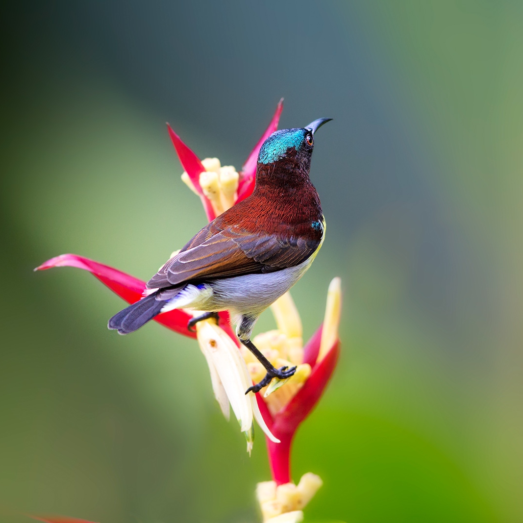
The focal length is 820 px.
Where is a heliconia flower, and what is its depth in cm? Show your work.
Pixel: (211, 333)
Edge pixels: (170, 126), (248, 449)
Size in the image = √((248 − 170)² + (449 − 126)²) = 332 px
Physical size ≈ 9.4 cm
Depth = focal length × physical size / size in the image = 820 × 9.4 / 332 = 23.2 cm
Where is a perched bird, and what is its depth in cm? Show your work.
Pixel: (245, 248)
Edge pixels: (128, 333), (330, 118)
Size in the image = √((330 − 128)² + (333 − 118)²) = 295 px
Physical size ≈ 7.8 cm
Depth = focal length × physical size / size in the image = 820 × 7.8 / 295 = 21.7 cm
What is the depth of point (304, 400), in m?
0.242
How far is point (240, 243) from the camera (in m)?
0.218
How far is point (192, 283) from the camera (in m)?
0.211
